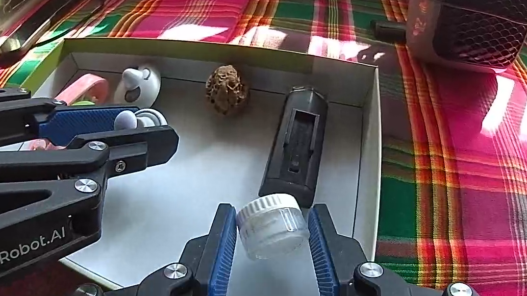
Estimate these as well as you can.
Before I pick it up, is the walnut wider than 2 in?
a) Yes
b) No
b)

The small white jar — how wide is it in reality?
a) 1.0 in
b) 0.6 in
a)

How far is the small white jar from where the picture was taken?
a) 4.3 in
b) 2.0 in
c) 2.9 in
a)

